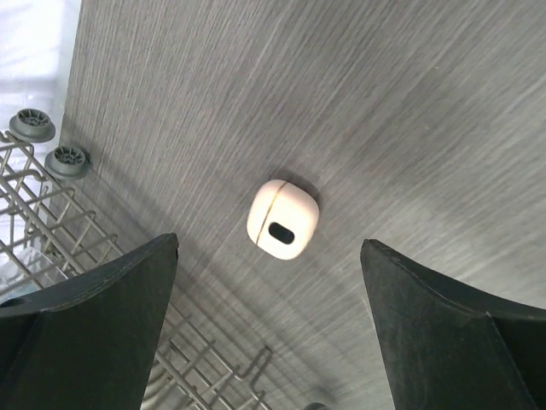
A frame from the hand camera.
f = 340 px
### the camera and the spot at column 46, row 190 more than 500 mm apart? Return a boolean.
false

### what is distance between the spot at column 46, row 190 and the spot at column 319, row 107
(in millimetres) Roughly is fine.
~305 mm

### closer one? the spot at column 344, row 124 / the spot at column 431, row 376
the spot at column 431, row 376

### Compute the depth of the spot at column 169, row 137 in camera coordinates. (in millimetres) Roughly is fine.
~262 mm

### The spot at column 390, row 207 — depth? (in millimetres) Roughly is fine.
~201 mm

